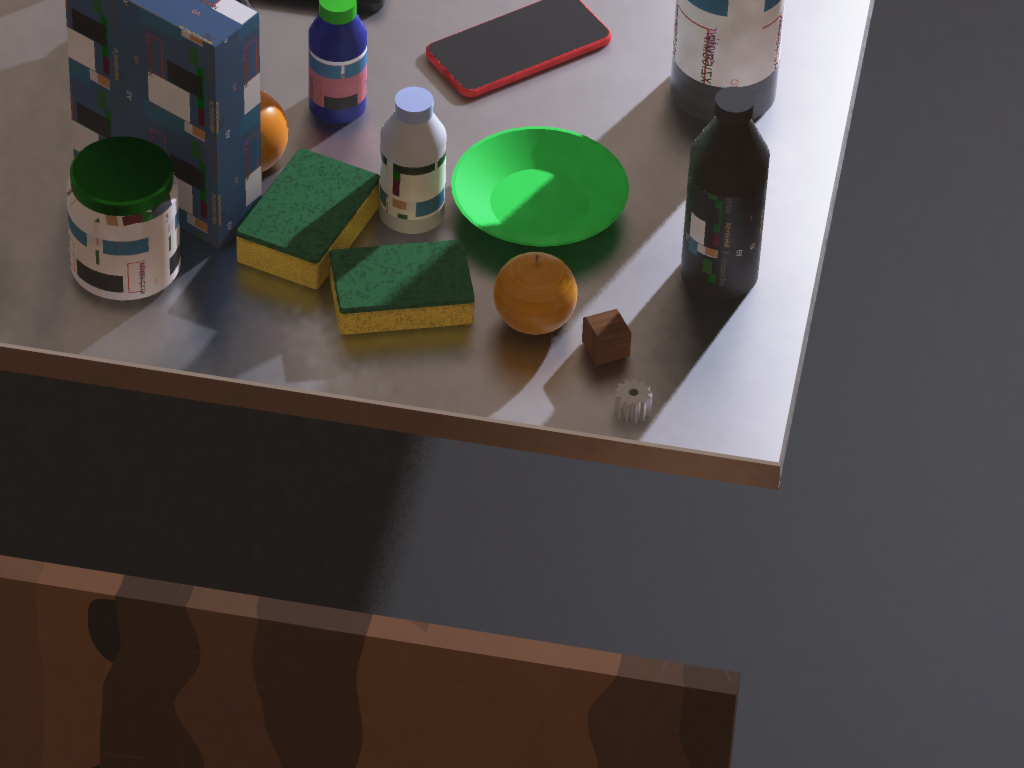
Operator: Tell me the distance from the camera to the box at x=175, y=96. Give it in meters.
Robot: roughly 3.36 metres
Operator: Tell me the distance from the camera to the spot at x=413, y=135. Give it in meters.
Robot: roughly 3.40 metres
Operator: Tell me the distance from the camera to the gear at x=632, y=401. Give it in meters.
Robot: roughly 3.31 metres
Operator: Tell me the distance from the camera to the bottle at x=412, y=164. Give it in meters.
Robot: roughly 3.41 metres
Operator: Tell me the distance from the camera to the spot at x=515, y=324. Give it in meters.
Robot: roughly 3.36 metres
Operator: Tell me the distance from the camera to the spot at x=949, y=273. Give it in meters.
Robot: roughly 4.72 metres
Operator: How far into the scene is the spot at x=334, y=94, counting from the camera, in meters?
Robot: roughly 3.53 metres
